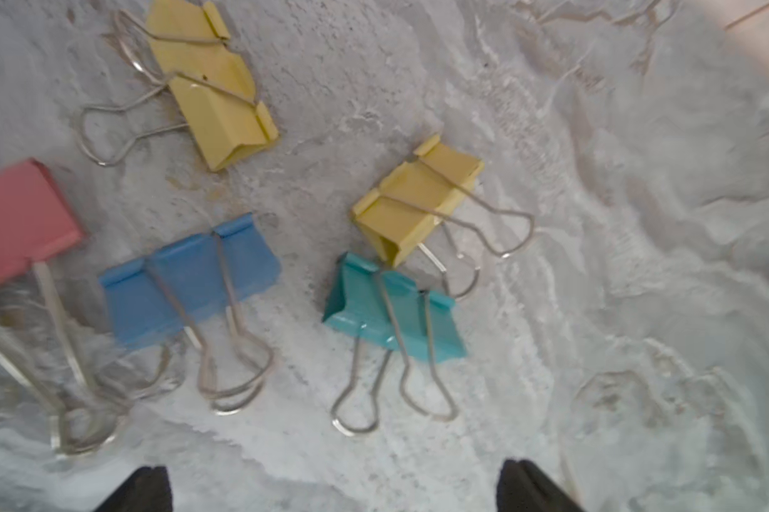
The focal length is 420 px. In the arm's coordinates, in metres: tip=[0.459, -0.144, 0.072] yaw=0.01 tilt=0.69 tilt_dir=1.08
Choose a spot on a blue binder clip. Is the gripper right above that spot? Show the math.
Blue binder clip: at (188, 281)
Going straight down, the gripper lands at: (275, 413)
Error right in the picture ≈ -0.032 m
Error up in the picture ≈ 0.042 m
Picture right, in the arm's axes = (cos(yaw), sin(yaw)) = (cos(0.01), sin(0.01)) = (1.000, 0.010)
Picture up, in the arm's axes = (-sin(yaw), cos(yaw)) = (-0.010, 1.000)
Move = error right × picture right + error up × picture up = -0.032 × (1.000, 0.010) + 0.042 × (-0.010, 1.000) = (-0.032, 0.042) m
Target = tip + move = (0.459, -0.144) + (-0.032, 0.042) = (0.427, -0.102) m
Distance to move = √((-0.032)² + 0.042²) = 0.053 m
Lined up (within 0.02 m)? 0.053 ≥ 0.02, so no
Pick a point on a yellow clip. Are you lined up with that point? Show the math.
Yellow clip: at (209, 78)
Going straight down, the gripper lands at: (275, 413)
Error right in the picture ≈ -0.027 m
Error up in the picture ≈ 0.102 m
Picture right, in the arm's axes = (cos(yaw), sin(yaw)) = (cos(0.01), sin(0.01)) = (1.000, 0.010)
Picture up, in the arm's axes = (-sin(yaw), cos(yaw)) = (-0.010, 1.000)
Move = error right × picture right + error up × picture up = -0.027 × (1.000, 0.010) + 0.102 × (-0.010, 1.000) = (-0.028, 0.102) m
Target = tip + move = (0.459, -0.144) + (-0.028, 0.102) = (0.431, -0.042) m
Distance to move = √((-0.028)² + 0.102²) = 0.106 m
Lined up (within 0.02 m)? 0.106 ≥ 0.02, so no
